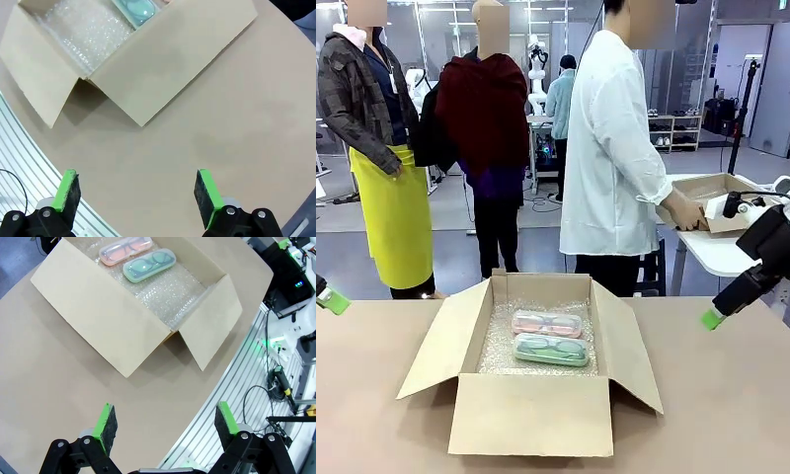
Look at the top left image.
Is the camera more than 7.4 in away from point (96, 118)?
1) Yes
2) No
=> 1)
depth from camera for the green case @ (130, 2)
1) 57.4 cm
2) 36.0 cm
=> 2)
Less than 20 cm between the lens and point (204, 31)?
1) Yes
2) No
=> 2)
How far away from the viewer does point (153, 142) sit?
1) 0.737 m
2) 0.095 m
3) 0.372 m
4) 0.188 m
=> 3)
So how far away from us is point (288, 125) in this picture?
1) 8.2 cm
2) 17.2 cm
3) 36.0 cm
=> 3)
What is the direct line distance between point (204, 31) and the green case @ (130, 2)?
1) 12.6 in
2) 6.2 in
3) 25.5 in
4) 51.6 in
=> 2)
